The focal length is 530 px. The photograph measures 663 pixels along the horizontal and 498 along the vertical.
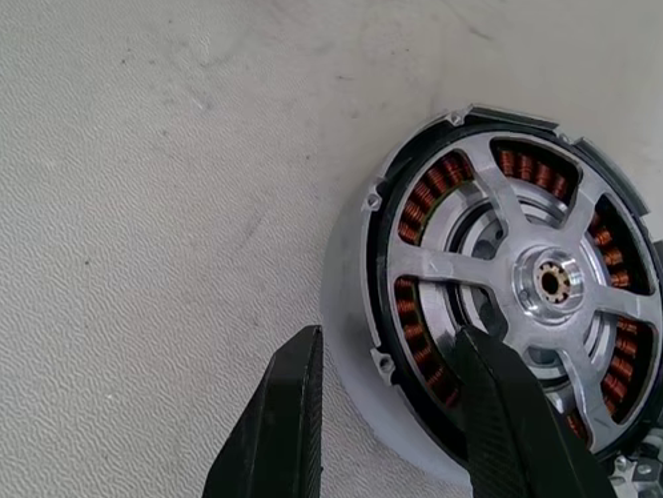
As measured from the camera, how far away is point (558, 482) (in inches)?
2.47

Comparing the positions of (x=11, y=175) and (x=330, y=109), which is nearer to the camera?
(x=11, y=175)

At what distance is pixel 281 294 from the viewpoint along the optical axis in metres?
0.129

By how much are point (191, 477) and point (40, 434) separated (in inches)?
1.26

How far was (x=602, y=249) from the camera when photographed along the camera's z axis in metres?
0.120

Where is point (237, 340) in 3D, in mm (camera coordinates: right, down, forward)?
(-22, 21, 123)

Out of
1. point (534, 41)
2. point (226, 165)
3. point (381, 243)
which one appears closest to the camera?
point (381, 243)

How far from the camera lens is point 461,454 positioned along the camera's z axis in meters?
0.093

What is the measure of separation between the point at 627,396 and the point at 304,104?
10.9cm

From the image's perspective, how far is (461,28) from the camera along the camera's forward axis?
0.588ft

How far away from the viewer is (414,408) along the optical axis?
3.82 inches

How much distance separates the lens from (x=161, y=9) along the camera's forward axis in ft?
0.469

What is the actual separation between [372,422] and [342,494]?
0.063 feet

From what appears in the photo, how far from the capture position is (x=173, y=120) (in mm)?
135

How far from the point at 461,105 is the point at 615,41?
0.087 metres

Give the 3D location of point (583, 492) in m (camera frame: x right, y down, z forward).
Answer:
(0.030, 0.029, 0.062)

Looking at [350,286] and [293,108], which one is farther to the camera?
[293,108]
